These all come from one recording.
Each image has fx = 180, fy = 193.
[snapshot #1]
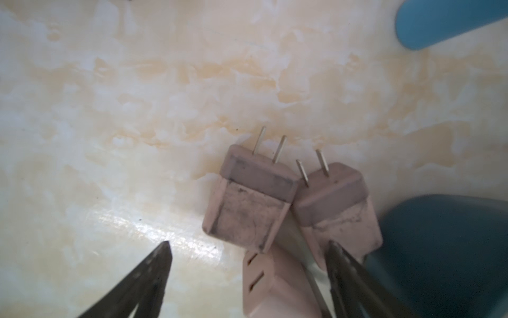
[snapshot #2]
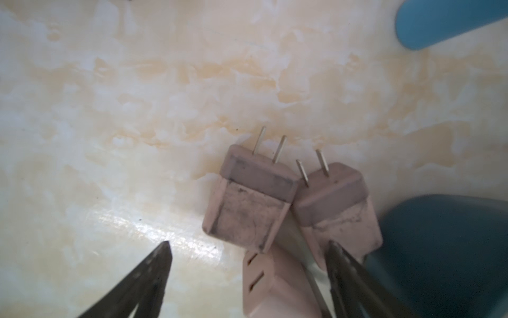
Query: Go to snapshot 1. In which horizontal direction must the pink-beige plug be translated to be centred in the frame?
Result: Left
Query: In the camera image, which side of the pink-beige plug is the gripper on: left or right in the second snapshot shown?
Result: Left
